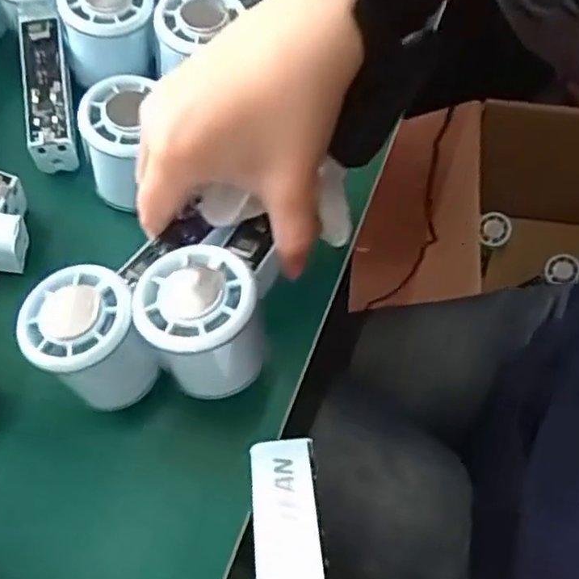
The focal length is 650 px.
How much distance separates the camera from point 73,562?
1.063 feet

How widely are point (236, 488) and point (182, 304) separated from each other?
0.125 m

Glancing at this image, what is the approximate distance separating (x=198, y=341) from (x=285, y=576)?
11.2 cm

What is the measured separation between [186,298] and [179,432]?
0.106m

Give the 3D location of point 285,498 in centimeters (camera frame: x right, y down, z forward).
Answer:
(-0.2, 10.2, 30.6)

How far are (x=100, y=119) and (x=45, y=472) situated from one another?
20.3 centimetres

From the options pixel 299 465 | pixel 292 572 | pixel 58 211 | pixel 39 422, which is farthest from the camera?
pixel 58 211

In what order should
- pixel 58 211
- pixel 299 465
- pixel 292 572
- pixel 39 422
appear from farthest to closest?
1. pixel 58 211
2. pixel 39 422
3. pixel 299 465
4. pixel 292 572

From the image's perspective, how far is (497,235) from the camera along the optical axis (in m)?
1.157

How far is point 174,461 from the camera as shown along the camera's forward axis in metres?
0.362

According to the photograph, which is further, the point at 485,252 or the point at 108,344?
the point at 485,252

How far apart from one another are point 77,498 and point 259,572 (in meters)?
0.123

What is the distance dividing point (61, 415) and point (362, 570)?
213 mm

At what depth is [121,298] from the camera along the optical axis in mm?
307

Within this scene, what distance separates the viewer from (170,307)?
0.983 ft

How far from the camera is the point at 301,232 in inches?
12.57

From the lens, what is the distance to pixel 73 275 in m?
0.316

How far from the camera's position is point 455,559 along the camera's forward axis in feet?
1.323

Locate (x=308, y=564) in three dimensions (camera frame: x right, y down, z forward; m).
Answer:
(0.009, 0.124, 0.283)

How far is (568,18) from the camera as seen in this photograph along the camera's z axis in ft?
2.923

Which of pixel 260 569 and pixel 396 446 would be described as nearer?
pixel 260 569

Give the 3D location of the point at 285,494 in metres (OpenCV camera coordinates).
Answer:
(-0.002, 0.100, 0.308)

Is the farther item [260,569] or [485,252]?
[485,252]
